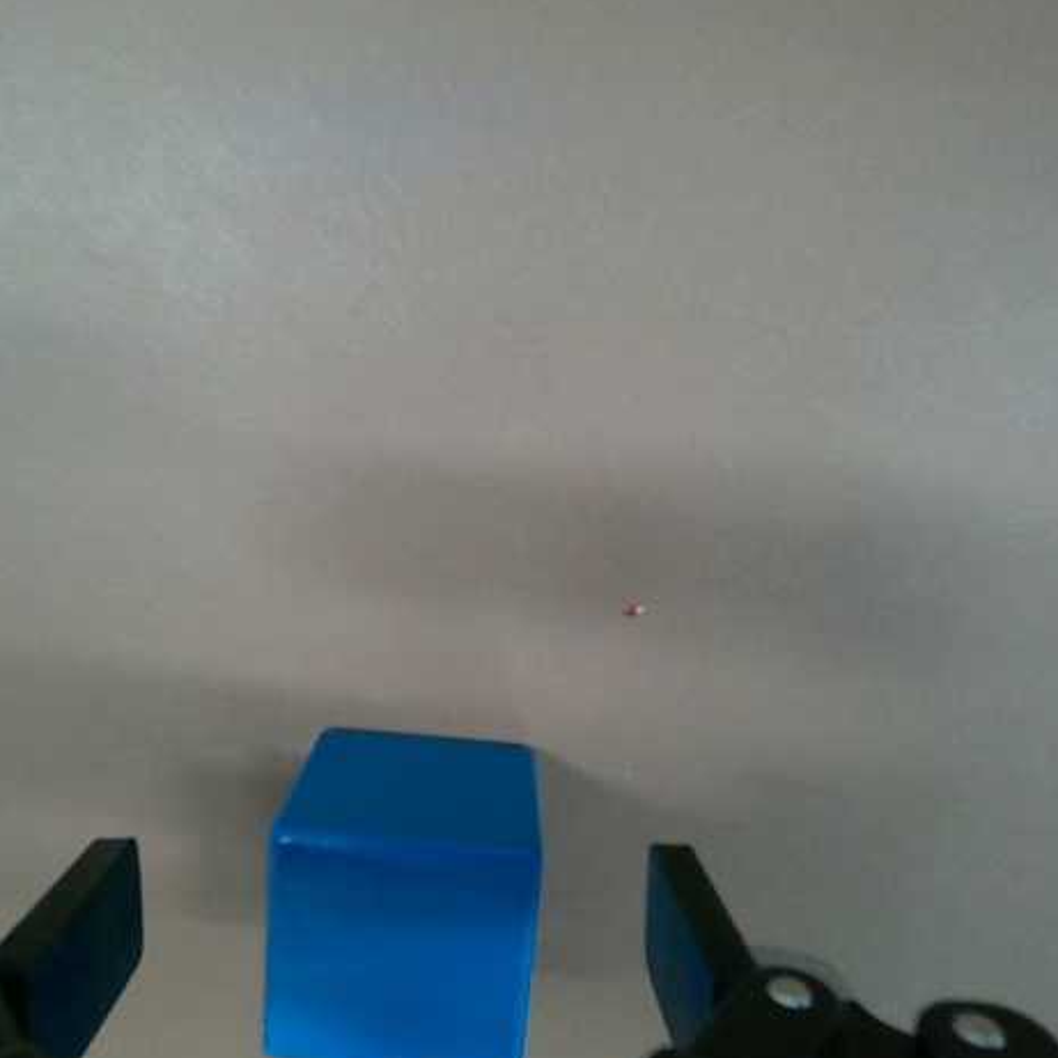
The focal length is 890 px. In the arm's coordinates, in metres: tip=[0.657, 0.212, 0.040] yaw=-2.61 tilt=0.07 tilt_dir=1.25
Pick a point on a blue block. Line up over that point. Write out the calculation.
Blue block: at (405, 921)
Spot straight below the gripper: (404, 868)
Gap right in the picture ~ 0.000 m
Gap up in the picture ~ -0.007 m
Picture right, in the arm's axes = (cos(yaw), sin(yaw)) = (cos(-2.61), sin(-2.61)) = (-0.862, -0.507)
Picture up, in the arm's axes = (-sin(yaw), cos(yaw)) = (0.507, -0.862)
Move = gap right * picture right + gap up * picture up = 0.000 * (-0.862, -0.507) + (-0.007) * (0.507, -0.862) = (-0.004, 0.006) m
Target = tip + move = (0.657, 0.212) + (-0.004, 0.006) = (0.653, 0.218) m
Length of the move = sqrt((-0.004)**2 + 0.006**2) = 0.007 m
Lined up before moving (within 0.02 m)? 0.007 < 0.02, so yes
